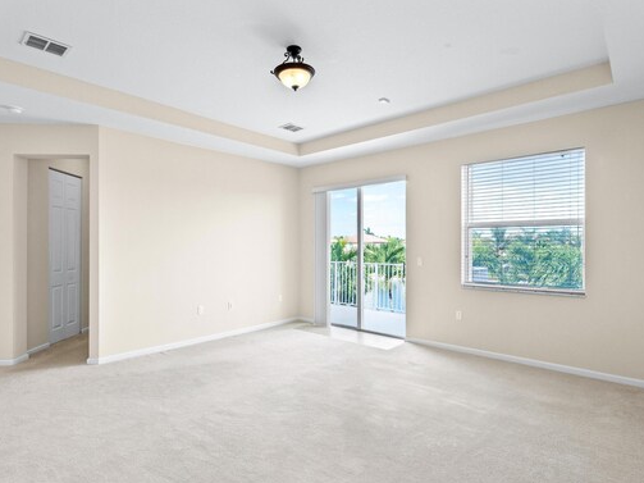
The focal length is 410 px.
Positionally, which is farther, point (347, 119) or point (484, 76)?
point (347, 119)

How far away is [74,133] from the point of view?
4.50 metres

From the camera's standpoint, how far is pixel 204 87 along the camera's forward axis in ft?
12.7

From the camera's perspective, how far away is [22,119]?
431 cm

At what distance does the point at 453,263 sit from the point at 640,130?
220cm

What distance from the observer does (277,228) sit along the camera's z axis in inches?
258

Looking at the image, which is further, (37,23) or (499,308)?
(499,308)

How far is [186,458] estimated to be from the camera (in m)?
2.49

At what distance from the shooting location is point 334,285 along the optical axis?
748 cm

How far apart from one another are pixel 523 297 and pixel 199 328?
3.96 meters

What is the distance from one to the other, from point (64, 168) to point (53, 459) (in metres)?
4.34

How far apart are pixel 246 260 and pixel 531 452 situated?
174 inches

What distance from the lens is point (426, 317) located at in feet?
17.1

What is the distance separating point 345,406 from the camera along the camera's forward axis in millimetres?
3267

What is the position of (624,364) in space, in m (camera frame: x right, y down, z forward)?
(2.79, 1.14, 3.76)

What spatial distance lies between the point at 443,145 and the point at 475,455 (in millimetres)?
3617

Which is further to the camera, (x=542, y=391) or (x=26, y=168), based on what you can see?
(x=26, y=168)

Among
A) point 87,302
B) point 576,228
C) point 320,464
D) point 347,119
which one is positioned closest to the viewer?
point 320,464

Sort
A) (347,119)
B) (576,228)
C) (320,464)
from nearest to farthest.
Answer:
(320,464), (576,228), (347,119)

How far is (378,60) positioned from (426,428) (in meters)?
2.83

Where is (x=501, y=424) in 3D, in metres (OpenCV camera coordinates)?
(1.29, 1.32, 2.93)

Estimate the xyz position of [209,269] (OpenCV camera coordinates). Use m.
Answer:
(-1.53, 0.38, 5.57)

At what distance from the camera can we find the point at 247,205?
240 inches
